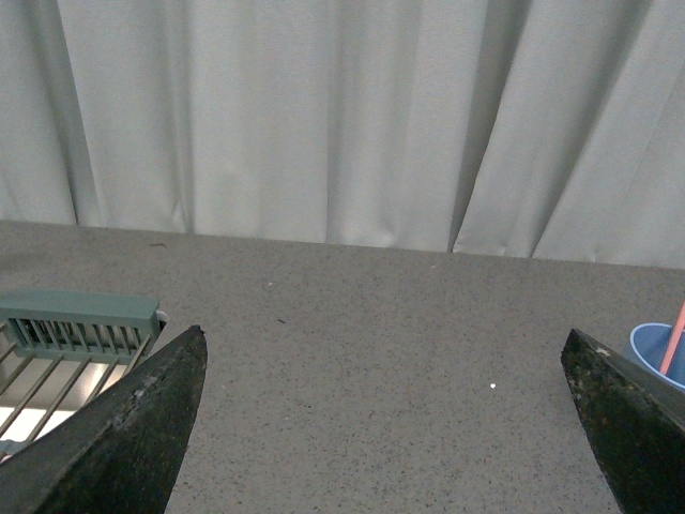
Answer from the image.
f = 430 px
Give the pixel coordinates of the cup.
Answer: (659, 352)
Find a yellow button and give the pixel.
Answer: I don't see the yellow button anywhere in the frame.
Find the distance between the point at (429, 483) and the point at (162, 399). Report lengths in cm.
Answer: About 34.1 cm
